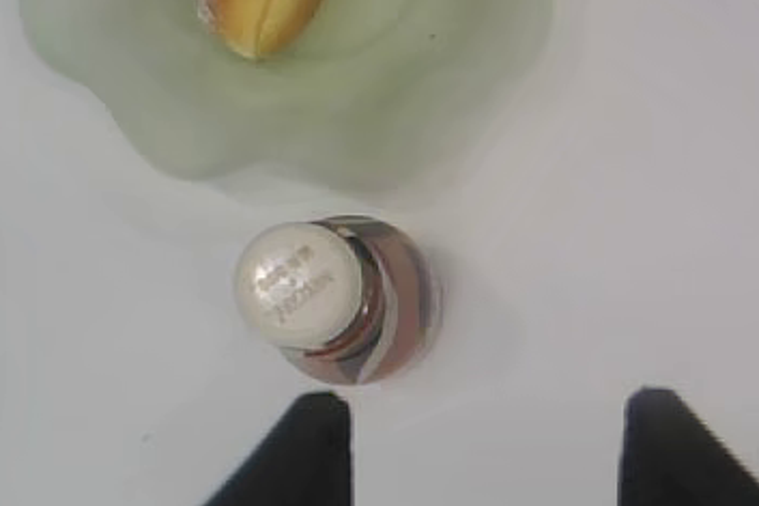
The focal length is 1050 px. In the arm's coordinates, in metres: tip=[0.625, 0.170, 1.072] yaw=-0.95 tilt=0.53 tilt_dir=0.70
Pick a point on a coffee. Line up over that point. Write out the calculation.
Coffee: at (306, 285)
Spot straight below the gripper: (512, 388)
Gap right in the image ~ -0.051 m
Gap up in the image ~ 0.030 m
Image right, in the arm's axes = (cos(yaw), sin(yaw)) = (cos(-0.95), sin(-0.95)) = (0.582, -0.813)
Image up, in the arm's axes = (-sin(yaw), cos(yaw)) = (0.813, 0.582)
Move = gap right * image right + gap up * image up = -0.051 * (0.582, -0.813) + 0.030 * (0.813, 0.582) = (-0.005, 0.059) m
Target = tip + move = (0.625, 0.170) + (-0.005, 0.059) = (0.620, 0.229) m
Length of the move = sqrt((-0.005)**2 + 0.059**2) = 0.059 m
Already lined up (within 0.02 m)? 0.059 >= 0.02, so no
